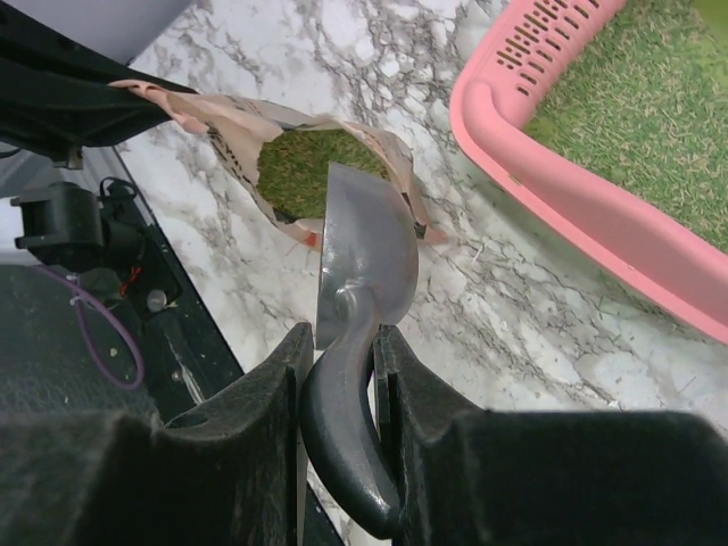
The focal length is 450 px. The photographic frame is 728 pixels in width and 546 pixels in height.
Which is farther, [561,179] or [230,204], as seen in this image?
[230,204]

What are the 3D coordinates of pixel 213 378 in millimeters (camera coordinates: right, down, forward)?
(-187, 126, 545)

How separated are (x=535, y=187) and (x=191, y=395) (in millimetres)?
455

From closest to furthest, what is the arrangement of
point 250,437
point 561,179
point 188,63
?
point 250,437 → point 561,179 → point 188,63

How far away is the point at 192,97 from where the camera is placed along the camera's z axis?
0.273 meters

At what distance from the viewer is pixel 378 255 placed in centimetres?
16.9

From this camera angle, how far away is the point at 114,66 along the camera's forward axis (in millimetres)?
274

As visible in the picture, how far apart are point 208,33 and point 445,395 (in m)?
0.679

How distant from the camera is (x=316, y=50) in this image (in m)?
0.561

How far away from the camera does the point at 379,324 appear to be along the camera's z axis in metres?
0.146

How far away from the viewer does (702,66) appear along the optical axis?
1.409ft

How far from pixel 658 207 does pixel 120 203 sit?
65.0 centimetres

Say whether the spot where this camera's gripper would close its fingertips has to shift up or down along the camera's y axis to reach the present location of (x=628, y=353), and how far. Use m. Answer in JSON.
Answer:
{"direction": "down", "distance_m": 0.056}

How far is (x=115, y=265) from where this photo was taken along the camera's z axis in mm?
564

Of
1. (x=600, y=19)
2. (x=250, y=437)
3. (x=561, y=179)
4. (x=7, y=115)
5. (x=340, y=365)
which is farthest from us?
(x=600, y=19)

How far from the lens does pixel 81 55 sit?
0.262 meters

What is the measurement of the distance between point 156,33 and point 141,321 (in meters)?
0.430

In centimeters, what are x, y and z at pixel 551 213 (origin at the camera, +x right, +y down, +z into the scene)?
(15.6, -5.2, 37.7)

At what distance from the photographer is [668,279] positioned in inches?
13.07

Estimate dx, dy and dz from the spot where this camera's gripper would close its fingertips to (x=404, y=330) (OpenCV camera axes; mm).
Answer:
(48, 42, 337)

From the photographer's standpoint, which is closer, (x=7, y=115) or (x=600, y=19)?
(x=7, y=115)

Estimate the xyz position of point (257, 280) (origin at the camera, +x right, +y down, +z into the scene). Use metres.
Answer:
(-0.132, 0.006, 0.545)

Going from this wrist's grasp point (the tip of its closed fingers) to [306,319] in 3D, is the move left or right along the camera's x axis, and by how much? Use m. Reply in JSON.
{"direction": "left", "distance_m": 0.062}

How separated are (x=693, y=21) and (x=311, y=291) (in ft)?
1.561

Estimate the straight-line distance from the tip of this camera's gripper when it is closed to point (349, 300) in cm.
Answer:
1.0

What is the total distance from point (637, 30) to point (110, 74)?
1.543 feet

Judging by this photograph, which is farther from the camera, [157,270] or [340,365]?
[157,270]
